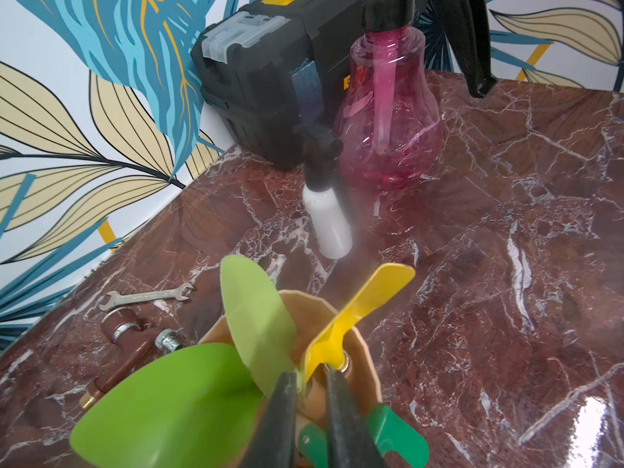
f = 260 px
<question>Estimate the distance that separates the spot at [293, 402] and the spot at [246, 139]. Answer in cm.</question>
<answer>~48.0 cm</answer>
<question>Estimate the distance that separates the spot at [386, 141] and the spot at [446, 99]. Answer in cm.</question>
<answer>~23.5 cm</answer>
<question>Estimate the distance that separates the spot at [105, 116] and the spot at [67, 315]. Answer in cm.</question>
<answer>~29.1 cm</answer>
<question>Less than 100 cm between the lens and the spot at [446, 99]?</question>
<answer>yes</answer>
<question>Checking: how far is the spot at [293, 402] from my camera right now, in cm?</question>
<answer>~7.8 cm</answer>
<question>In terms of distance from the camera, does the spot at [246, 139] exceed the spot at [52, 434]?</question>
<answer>yes</answer>
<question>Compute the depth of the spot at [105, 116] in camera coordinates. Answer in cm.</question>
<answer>~40.2 cm</answer>
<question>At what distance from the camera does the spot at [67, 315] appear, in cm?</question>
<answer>~39.5 cm</answer>
